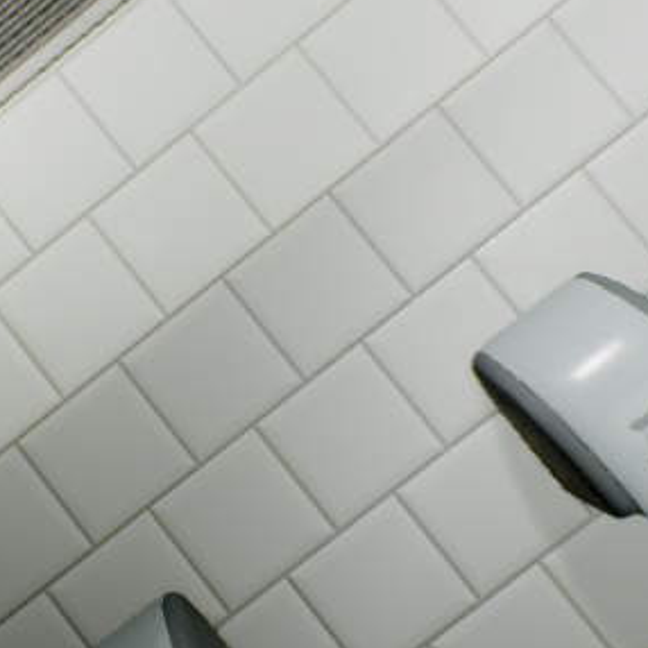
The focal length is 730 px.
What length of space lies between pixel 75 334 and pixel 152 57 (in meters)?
0.54

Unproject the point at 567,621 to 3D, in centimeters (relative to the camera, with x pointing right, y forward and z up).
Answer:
(42, 141, -53)

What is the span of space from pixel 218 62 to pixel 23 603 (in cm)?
108

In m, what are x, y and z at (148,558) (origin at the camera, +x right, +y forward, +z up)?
(-0.33, 1.34, -0.43)

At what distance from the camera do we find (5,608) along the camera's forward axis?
131 cm

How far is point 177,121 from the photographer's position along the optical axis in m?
1.31

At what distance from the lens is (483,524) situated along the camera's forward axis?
4.55ft

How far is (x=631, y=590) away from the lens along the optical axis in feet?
4.64

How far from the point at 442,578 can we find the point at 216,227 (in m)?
0.76

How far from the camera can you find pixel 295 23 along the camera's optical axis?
132 cm

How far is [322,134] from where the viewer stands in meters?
1.34

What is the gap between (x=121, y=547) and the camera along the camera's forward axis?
1330mm

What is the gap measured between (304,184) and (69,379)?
0.57 m

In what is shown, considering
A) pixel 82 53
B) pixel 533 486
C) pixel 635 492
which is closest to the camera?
pixel 635 492

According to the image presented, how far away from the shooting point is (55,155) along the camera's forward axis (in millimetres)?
1292

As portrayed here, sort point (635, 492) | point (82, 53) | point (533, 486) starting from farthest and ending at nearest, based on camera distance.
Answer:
point (533, 486) > point (82, 53) > point (635, 492)

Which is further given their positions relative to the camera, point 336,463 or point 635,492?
point 336,463

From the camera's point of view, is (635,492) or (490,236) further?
(490,236)

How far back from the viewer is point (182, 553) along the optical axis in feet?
4.40

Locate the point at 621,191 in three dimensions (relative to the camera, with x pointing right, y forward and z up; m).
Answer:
(0.52, 1.39, 0.24)

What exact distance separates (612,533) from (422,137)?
785 mm

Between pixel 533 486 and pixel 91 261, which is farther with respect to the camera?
pixel 533 486

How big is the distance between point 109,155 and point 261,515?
73 cm
